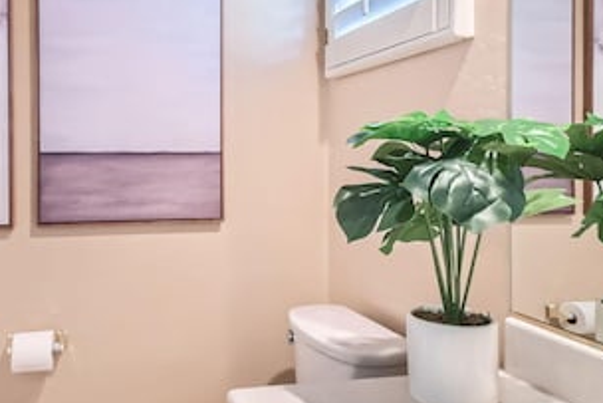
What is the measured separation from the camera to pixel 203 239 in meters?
1.84

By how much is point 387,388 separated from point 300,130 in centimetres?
101

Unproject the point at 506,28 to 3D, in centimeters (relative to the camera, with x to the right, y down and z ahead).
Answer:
(43, -38, 127)

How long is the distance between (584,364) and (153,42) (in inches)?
54.7

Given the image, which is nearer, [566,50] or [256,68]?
[566,50]

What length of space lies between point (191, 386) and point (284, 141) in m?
0.90

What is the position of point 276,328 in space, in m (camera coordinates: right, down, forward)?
(-0.10, 0.44, 1.96)

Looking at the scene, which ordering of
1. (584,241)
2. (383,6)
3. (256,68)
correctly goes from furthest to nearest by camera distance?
1. (256,68)
2. (383,6)
3. (584,241)

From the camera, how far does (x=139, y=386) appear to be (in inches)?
70.0

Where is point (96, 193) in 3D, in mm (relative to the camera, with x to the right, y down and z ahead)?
(-663, -24, 1657)

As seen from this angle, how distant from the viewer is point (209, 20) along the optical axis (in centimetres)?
177

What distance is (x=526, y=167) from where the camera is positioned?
1214 mm

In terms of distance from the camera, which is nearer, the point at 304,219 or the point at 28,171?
the point at 28,171

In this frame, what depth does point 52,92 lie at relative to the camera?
1.57 meters

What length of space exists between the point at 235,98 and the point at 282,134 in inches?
8.4

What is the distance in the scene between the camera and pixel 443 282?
1.21 meters

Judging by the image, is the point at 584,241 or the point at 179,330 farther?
the point at 179,330

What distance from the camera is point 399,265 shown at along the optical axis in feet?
5.30

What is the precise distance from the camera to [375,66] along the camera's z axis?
5.48ft

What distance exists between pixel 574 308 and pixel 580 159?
31 centimetres

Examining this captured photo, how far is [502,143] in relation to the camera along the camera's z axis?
96 cm

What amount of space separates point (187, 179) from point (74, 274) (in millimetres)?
483

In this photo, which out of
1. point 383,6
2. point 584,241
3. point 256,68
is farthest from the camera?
point 256,68
